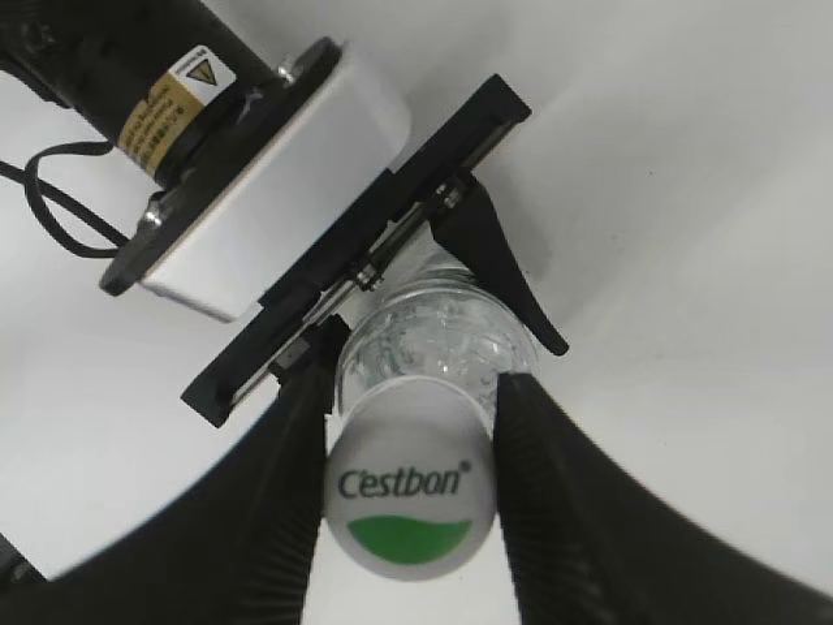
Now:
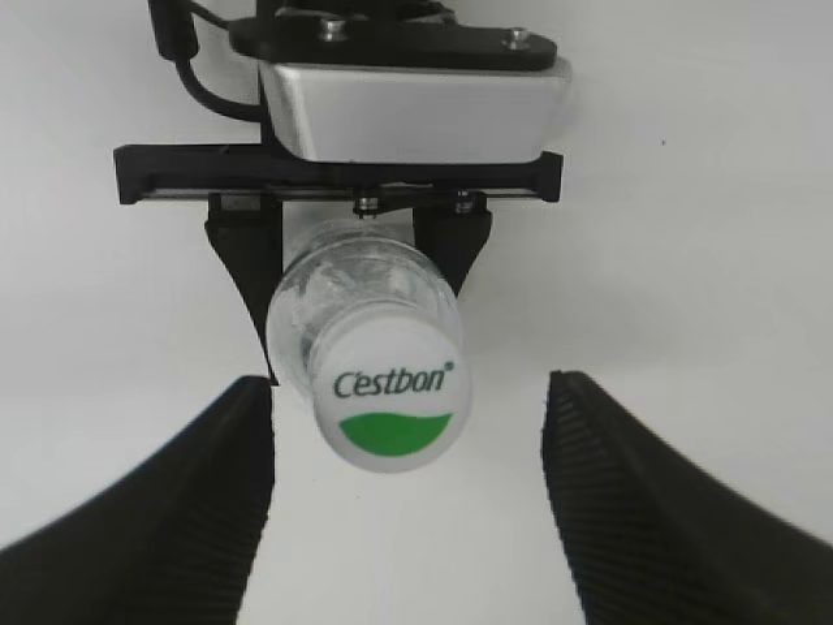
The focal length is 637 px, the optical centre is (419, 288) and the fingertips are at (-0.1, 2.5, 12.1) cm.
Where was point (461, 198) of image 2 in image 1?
[443, 194]
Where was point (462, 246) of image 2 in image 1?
[482, 231]
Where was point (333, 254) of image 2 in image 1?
[354, 351]
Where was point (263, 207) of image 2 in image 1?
[311, 341]
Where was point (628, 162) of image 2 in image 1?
out of view
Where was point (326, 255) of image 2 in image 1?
[350, 356]
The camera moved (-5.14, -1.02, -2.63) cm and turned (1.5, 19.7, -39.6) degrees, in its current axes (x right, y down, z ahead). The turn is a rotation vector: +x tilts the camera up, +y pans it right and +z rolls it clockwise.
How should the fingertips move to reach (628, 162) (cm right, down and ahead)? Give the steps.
In image 1: out of view, so can't triangulate
Depth ≈ 33.8 cm
Right of the camera = (x − centre x) × depth ÷ focal length = (628 − 419) × 33.8 ÷ 637 = 11.1 cm
Down from the camera = (y − centre y) × depth ÷ focal length = (162 − 288) × 33.8 ÷ 637 = -6.7 cm
From the fingertips = (right, down, depth) − fingertips = (11.1, -6.7, 33.8) − (-0.1, 2.5, 12.1) = (11.2, -9.2, 21.7) cm
Would the fingertips close on that exact spot? no
